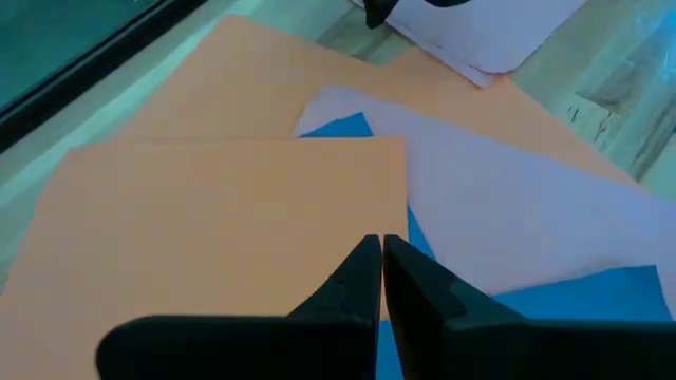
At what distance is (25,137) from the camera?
321mm

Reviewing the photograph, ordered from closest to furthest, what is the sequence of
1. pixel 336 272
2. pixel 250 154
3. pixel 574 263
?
1. pixel 336 272
2. pixel 574 263
3. pixel 250 154

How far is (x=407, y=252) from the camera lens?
0.09 metres

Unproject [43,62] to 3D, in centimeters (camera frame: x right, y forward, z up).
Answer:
(-32.8, 37.4, 14.4)

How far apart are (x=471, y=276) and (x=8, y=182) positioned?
39.8cm

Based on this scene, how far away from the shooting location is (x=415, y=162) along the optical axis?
0.900 feet

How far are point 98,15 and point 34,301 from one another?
0.34 meters

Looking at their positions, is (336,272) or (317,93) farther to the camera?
(317,93)

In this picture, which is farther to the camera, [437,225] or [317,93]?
[317,93]

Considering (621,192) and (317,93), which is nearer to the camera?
(621,192)

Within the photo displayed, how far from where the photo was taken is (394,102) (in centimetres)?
30.0

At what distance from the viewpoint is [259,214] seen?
265 mm

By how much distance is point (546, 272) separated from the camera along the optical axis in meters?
0.23

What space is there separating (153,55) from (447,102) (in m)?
0.30

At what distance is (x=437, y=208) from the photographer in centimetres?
25.6

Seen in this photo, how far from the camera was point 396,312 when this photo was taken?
85 mm

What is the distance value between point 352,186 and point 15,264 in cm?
27.6

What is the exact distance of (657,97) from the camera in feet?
0.92

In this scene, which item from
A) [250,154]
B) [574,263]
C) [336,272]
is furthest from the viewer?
[250,154]

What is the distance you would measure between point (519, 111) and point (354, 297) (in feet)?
0.92

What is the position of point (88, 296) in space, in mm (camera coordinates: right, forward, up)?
(-188, 252, -77)

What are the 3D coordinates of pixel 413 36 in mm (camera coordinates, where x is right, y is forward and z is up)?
(71, 332, 153)

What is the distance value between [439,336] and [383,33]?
33.7cm
